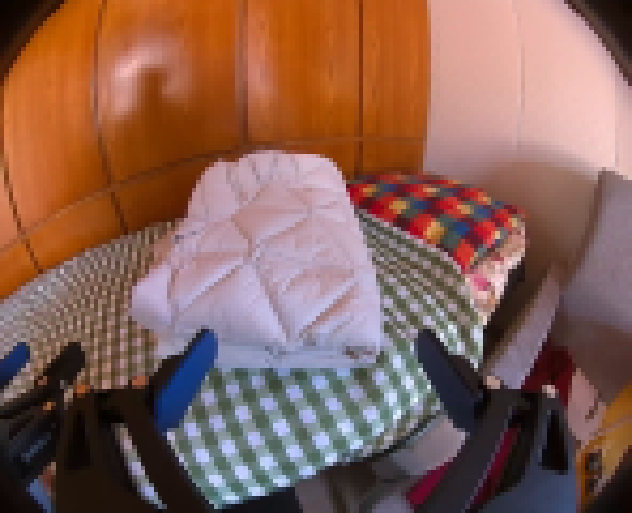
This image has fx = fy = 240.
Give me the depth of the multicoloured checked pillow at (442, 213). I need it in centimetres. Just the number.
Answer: 43.7
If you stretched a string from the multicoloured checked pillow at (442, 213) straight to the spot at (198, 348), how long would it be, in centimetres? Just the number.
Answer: 48.6
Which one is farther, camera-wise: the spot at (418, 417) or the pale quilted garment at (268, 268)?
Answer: spot at (418, 417)
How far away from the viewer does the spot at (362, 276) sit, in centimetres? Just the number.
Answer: 24.1
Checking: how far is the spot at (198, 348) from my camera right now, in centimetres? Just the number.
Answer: 8.6
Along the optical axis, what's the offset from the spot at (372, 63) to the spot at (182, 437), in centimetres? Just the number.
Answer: -41.8
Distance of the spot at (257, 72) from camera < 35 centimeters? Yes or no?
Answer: no
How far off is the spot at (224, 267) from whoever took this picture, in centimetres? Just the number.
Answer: 20.4
